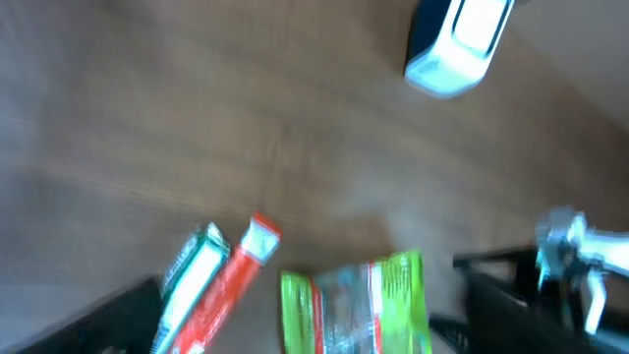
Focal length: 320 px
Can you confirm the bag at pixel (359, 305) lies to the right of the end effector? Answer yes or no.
Yes.
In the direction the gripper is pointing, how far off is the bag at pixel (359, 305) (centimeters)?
17.7 centimeters.
